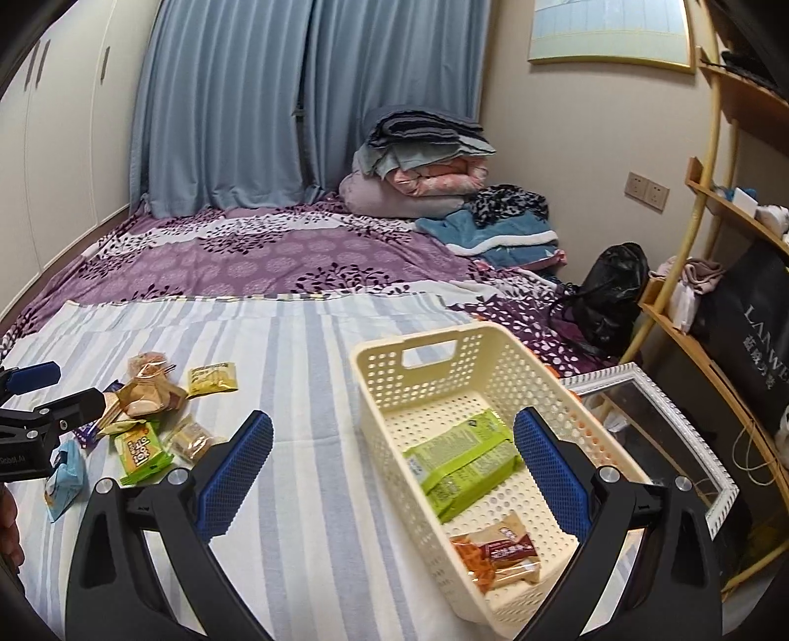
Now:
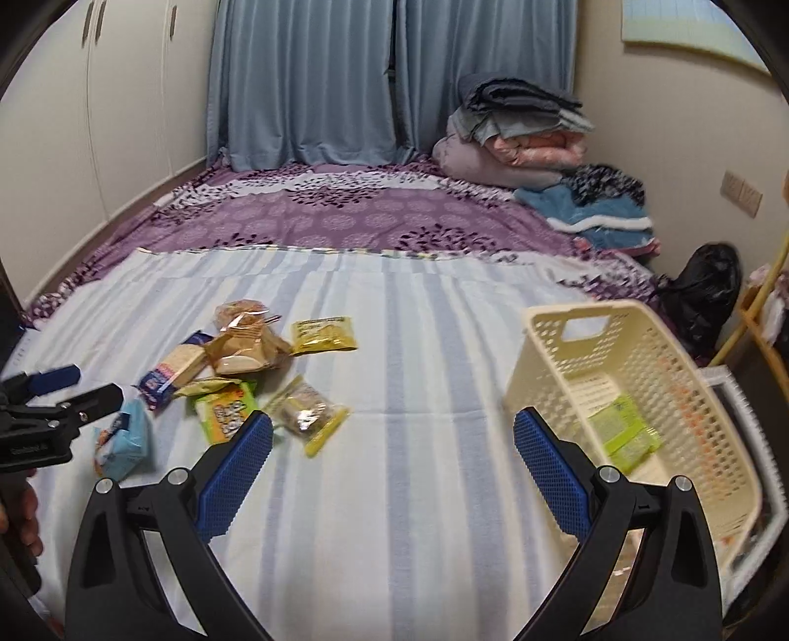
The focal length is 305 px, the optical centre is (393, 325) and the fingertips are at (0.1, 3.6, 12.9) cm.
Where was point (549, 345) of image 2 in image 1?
[391, 374]
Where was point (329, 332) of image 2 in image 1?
[214, 377]
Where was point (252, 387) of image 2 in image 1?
[155, 425]
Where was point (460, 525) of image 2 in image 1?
[320, 534]
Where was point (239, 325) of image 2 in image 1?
[143, 375]
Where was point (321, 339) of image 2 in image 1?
[208, 383]
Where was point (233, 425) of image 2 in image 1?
[142, 456]
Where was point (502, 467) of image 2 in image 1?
[356, 483]
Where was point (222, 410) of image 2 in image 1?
[133, 445]
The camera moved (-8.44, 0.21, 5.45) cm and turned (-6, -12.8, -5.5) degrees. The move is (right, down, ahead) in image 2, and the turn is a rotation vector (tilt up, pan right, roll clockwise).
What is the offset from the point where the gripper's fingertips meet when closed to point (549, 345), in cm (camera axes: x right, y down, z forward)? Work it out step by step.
In image 1: (391, 374)
Lens distortion: too large to triangulate
Depth by eye ≈ 26.8 cm
Right of the camera ≈ 15.2 cm
Down from the camera ≈ 2.0 cm
Offset = (right, down, depth) − fingertips = (15.2, 2.0, 26.8) − (0.1, 3.6, 12.9) = (15.1, -1.6, 13.9) cm
Is that point where the fingertips would close? no
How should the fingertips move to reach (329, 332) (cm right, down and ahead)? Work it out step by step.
In image 1: (214, 377)
Lens distortion: too large to triangulate
Depth by eye ≈ 35.1 cm
Right of the camera ≈ -7.5 cm
Down from the camera ≈ 0.9 cm
Offset = (right, down, depth) − fingertips = (-7.5, 0.9, 35.1) − (0.1, 3.6, 12.9) = (-7.6, -2.7, 22.2) cm
Is that point where the fingertips would close? no
